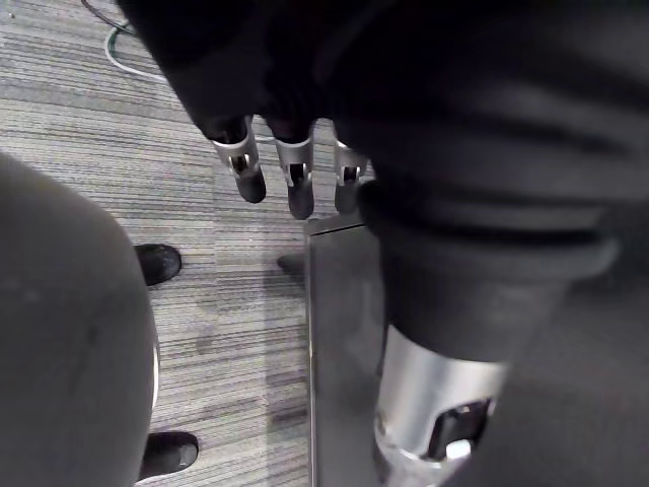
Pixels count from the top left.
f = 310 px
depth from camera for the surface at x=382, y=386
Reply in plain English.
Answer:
The range from the camera to the surface at x=382, y=386 is 8.6 cm.
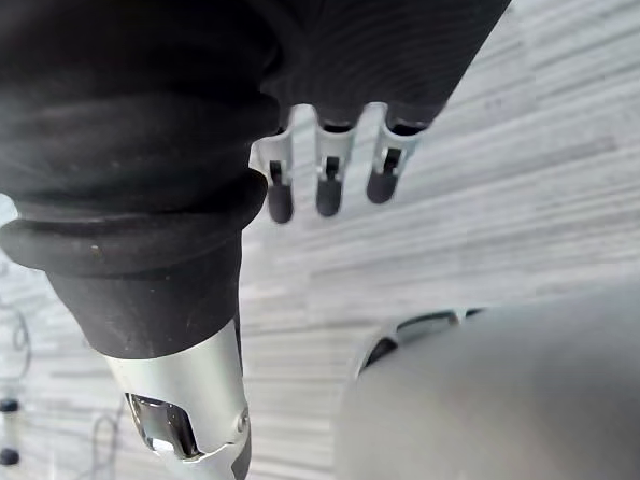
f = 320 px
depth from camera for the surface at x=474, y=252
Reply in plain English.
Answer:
The range from the camera to the surface at x=474, y=252 is 52.0 cm.
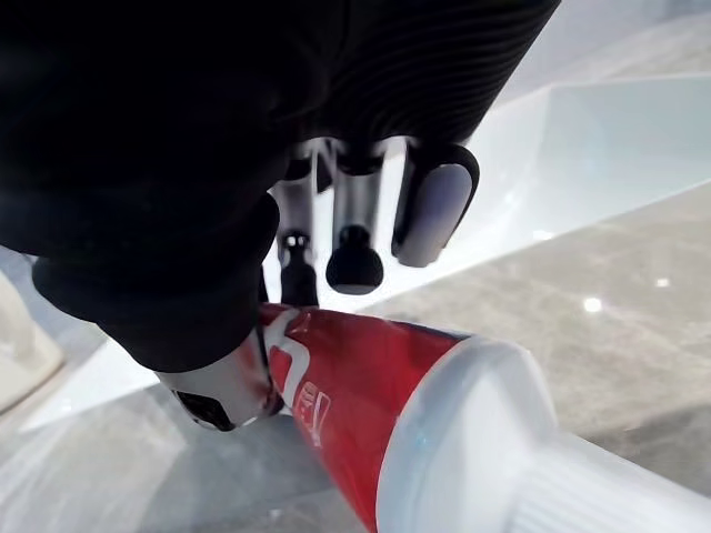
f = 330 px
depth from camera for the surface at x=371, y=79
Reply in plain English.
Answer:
The range from the camera to the surface at x=371, y=79 is 6.6 cm.
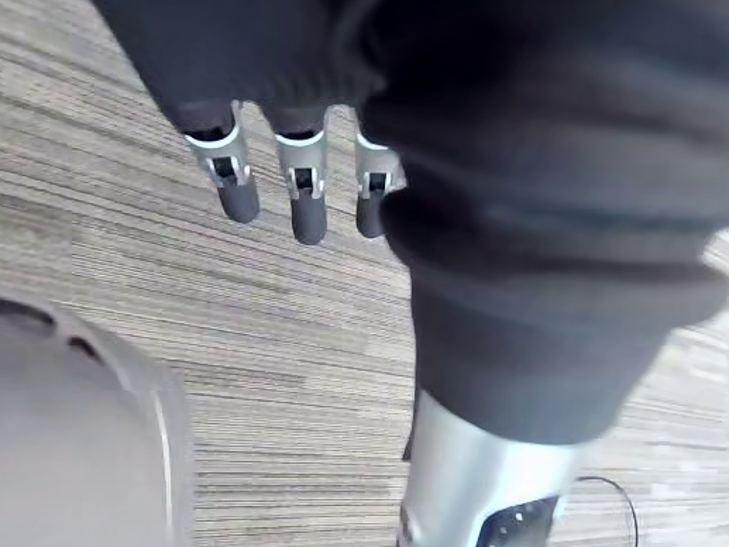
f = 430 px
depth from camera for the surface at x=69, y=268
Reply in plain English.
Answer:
The range from the camera to the surface at x=69, y=268 is 43.0 cm.
